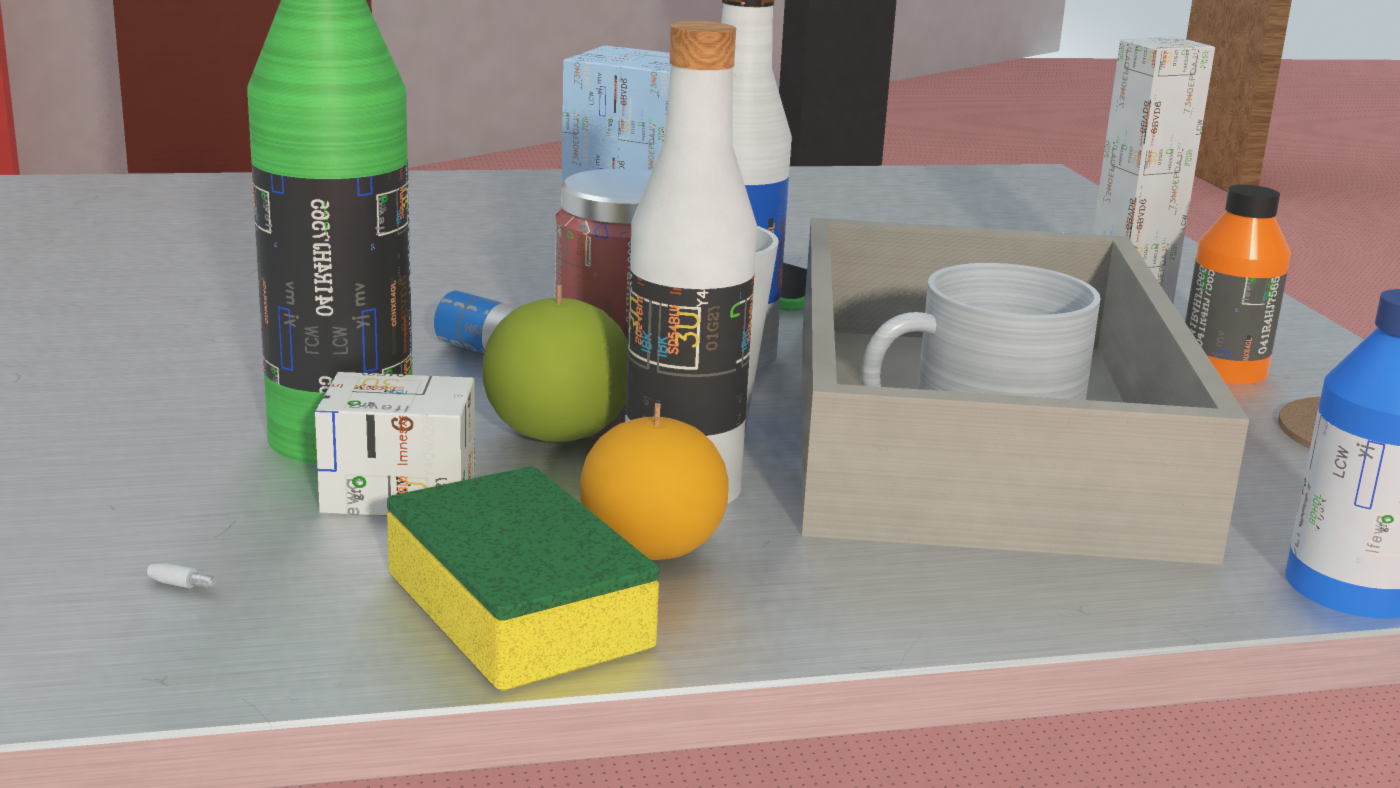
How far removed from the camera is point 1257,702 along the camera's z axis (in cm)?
179.8

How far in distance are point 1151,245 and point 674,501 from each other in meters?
0.467

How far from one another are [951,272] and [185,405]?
0.426m

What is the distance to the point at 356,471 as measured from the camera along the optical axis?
76.9 centimetres

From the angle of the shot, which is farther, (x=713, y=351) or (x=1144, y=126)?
(x=1144, y=126)

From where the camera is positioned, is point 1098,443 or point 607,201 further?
point 607,201

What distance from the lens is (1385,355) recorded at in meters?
0.703

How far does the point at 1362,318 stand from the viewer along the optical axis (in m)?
3.088

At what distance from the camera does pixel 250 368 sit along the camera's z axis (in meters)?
0.948

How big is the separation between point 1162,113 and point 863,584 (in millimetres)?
431

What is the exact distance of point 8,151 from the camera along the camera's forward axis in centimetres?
289.6

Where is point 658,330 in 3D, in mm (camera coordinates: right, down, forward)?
(-20, -30, 767)

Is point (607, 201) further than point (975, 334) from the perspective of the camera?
Yes

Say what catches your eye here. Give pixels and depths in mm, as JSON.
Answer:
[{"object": "bottle", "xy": [694, 256], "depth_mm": 750}, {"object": "sponge", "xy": [522, 575], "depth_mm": 650}]

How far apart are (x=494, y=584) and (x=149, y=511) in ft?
0.732

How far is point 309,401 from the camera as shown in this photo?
0.816 m

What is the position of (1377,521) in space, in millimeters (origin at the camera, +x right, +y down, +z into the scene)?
(298, 56, 713)

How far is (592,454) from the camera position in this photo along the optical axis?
73.6cm
